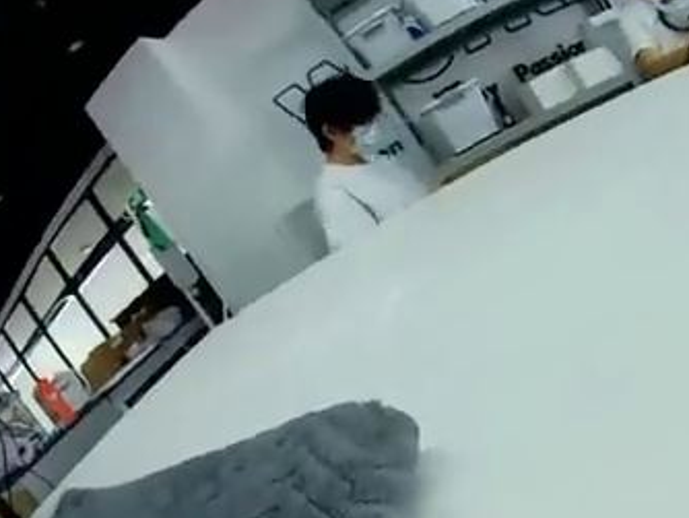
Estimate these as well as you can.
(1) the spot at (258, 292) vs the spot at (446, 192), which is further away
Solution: the spot at (258, 292)
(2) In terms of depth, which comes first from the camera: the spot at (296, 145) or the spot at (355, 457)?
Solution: the spot at (355, 457)
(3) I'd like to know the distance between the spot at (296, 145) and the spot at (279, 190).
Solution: roughly 1.0 ft
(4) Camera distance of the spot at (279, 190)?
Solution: roughly 8.7 ft
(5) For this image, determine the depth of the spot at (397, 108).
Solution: roughly 8.1 ft
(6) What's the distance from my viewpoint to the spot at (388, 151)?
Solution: roughly 8.4 ft
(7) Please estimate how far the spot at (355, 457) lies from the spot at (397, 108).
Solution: roughly 8.3 ft
